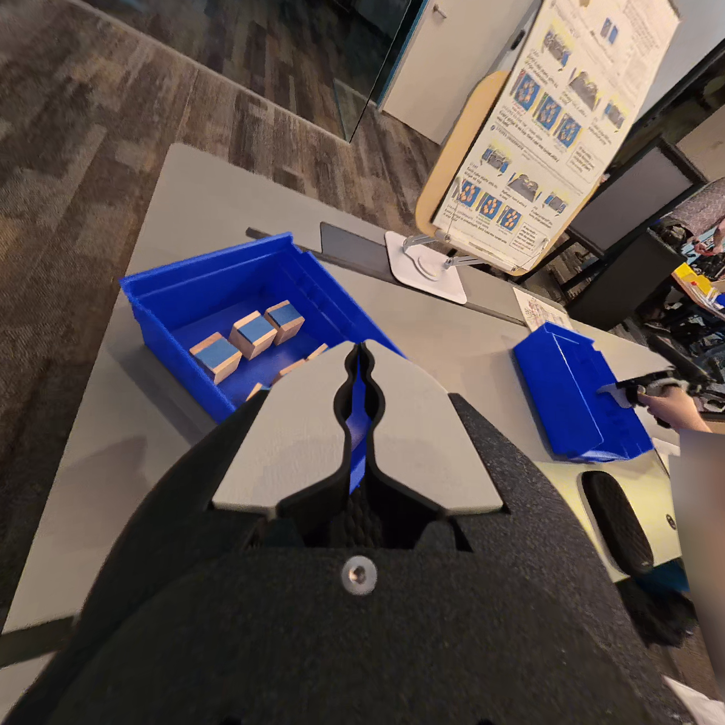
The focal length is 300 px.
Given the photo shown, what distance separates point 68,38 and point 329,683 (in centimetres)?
277.6

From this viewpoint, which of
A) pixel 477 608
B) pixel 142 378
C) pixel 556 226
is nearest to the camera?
pixel 477 608

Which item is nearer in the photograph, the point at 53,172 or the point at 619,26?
the point at 619,26

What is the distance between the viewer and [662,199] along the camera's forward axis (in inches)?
37.72

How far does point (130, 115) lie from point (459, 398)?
7.347 ft

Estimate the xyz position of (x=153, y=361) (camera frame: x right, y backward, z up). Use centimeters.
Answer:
(-23.6, -34.3, 0.1)

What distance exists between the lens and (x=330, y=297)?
41.4 centimetres

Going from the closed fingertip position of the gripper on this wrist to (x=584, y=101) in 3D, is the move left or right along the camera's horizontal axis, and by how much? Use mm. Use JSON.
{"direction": "right", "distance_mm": 358}

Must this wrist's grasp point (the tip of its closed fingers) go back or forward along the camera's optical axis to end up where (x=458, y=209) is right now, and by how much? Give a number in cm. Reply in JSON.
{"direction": "forward", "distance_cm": 39.5}

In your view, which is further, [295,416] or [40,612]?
[40,612]

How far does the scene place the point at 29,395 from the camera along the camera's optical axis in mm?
823

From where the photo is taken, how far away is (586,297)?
135.5 cm

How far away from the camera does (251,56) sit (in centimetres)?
253.9

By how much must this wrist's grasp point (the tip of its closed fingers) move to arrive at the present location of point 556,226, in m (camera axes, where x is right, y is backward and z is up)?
(0.399, -0.478, 0.270)

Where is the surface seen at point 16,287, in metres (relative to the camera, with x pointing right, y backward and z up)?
(-1.056, -0.929, 0.228)

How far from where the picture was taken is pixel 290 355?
17.03 inches

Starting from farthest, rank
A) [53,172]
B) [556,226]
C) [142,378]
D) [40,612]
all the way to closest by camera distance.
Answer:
[53,172], [556,226], [142,378], [40,612]

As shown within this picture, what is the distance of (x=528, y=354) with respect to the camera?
2.339 feet

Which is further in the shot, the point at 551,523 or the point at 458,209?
the point at 458,209

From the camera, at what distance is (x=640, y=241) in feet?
4.032

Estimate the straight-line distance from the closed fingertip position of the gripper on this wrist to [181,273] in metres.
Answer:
0.262

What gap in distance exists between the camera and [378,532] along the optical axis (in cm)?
35.7

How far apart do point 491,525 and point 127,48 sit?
114.18 inches

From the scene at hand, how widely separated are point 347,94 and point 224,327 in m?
3.916

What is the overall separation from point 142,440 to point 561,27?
29.55 inches

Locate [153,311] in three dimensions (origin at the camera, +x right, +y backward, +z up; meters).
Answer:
(-0.218, -0.316, 0.053)

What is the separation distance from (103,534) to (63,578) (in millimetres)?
34
